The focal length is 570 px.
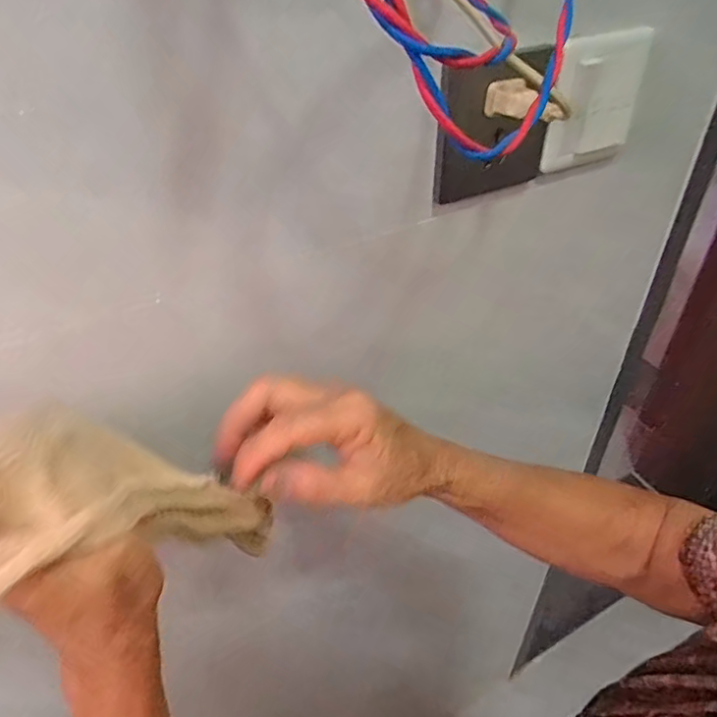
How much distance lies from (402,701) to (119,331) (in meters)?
1.178

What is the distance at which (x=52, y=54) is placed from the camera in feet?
0.842

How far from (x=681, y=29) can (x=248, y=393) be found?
495mm

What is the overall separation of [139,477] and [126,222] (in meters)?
0.132

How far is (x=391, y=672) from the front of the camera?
122.8 centimetres

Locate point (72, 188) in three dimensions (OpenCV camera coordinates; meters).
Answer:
(-0.141, -0.084, 0.281)

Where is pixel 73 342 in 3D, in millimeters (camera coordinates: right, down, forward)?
(-157, -9, 315)

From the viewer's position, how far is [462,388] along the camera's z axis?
0.541 m

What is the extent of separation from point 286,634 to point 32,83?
1.200 metres

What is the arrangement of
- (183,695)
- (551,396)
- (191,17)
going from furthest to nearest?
(183,695)
(551,396)
(191,17)

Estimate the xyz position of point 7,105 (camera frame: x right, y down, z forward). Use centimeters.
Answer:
(-15.8, -11.4, 25.8)

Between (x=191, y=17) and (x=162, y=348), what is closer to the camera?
(x=191, y=17)

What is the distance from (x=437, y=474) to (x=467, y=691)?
111.9 centimetres

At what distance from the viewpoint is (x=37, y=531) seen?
8.67 inches

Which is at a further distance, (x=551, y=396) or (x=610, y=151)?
(x=551, y=396)

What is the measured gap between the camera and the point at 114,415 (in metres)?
0.341

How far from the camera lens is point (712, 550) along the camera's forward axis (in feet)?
1.066

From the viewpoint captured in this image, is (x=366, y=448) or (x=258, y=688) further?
(x=258, y=688)

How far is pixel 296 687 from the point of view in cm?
120.0

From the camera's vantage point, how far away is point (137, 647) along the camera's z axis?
0.258m

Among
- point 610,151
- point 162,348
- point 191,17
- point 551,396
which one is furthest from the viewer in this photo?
point 551,396

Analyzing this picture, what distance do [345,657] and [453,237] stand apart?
1091 mm

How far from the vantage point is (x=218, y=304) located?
1.125 feet
